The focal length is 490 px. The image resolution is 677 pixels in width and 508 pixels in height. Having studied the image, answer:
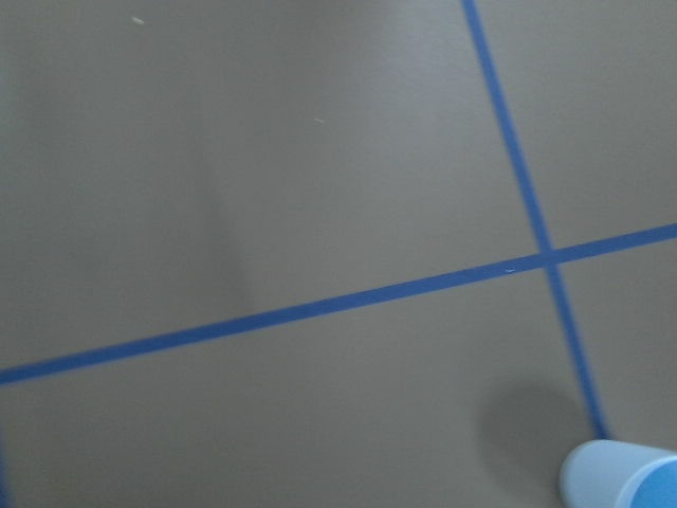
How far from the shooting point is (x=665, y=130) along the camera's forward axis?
355 mm

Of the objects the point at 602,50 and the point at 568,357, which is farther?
the point at 602,50

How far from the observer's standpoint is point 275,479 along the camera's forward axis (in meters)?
0.322

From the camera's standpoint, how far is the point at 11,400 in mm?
321

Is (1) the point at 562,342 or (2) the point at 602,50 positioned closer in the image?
(1) the point at 562,342

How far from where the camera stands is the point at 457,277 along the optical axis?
13.36 inches

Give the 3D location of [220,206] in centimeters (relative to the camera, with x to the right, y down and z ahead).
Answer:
(-8.2, -3.4, 34.1)

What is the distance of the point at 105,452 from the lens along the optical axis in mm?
319

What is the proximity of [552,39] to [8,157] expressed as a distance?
39.8cm

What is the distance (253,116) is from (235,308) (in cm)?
13.6

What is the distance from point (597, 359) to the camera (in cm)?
33.5

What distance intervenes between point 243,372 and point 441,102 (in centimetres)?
23.5

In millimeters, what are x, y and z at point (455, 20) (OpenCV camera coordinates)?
(86, -174, 362)

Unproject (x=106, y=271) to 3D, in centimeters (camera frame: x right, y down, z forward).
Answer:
(-15.8, 1.0, 33.3)

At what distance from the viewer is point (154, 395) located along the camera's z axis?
0.325 m

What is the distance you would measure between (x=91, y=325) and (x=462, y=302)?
25.1 centimetres

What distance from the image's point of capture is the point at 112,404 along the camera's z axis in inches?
12.72

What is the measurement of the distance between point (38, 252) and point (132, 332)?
3.34 inches

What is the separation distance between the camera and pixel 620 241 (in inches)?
13.58

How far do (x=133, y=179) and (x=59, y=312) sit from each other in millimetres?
102
